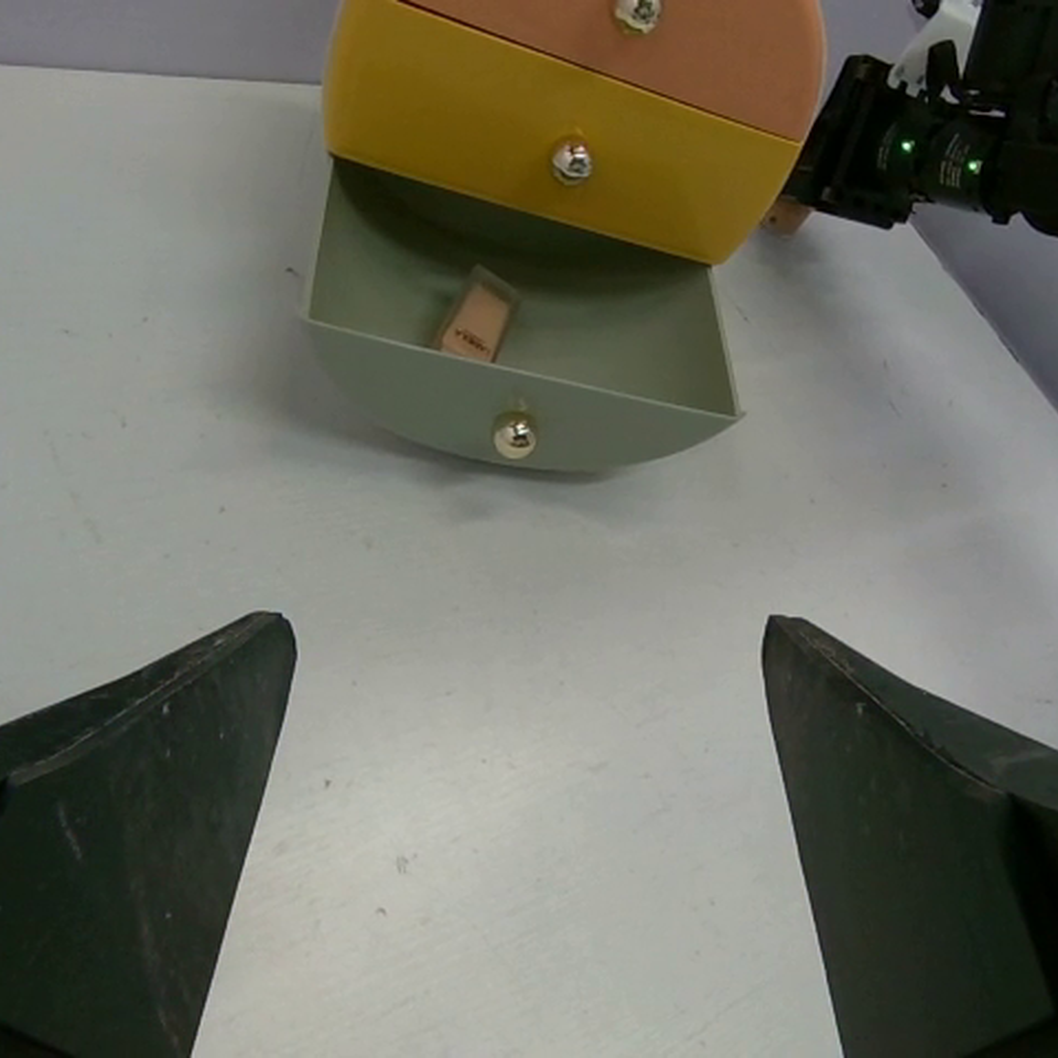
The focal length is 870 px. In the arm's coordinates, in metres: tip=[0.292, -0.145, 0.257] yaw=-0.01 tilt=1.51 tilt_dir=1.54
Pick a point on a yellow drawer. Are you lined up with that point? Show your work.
Yellow drawer: at (455, 109)
Spot straight below the gripper: (312, 917)
Gap right in the picture ≈ -0.013 m, ignoring height (the point only appears right of the landing spot because of the viewpoint)
Gap up in the picture ≈ 0.314 m
Picture right, in the arm's axes = (cos(yaw), sin(yaw)) = (cos(-0.01), sin(-0.01)) = (1.000, -0.010)
Picture up, in the arm's axes = (-sin(yaw), cos(yaw)) = (0.010, 1.000)
Move = gap right · picture right + gap up · picture up = -0.013 · (1.000, -0.010) + 0.314 · (0.010, 1.000) = (-0.010, 0.314) m
New position = tip + move = (0.292, -0.145) + (-0.010, 0.314) = (0.282, 0.169) m
Length of the move = √((-0.010)² + 0.314²) = 0.314 m
Lined up (within 0.02 m)? 0.314 ≥ 0.02, so no
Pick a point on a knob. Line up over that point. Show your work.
Knob: at (574, 164)
Spot straight below the gripper: (312, 917)
Gap right in the picture ≈ 0.048 m
Gap up in the picture ≈ 0.311 m
Picture right, in the arm's axes = (cos(yaw), sin(yaw)) = (cos(-0.01), sin(-0.01)) = (1.000, -0.010)
Picture up, in the arm's axes = (-sin(yaw), cos(yaw)) = (0.010, 1.000)
Move = gap right · picture right + gap up · picture up = 0.048 · (1.000, -0.010) + 0.311 · (0.010, 1.000) = (0.051, 0.311) m
New position = tip + move = (0.292, -0.145) + (0.051, 0.311) = (0.343, 0.166) m
Length of the move = √(0.051² + 0.311²) = 0.315 m
Lined up to begin with (within 0.02 m)? 0.315 ≥ 0.02, so no
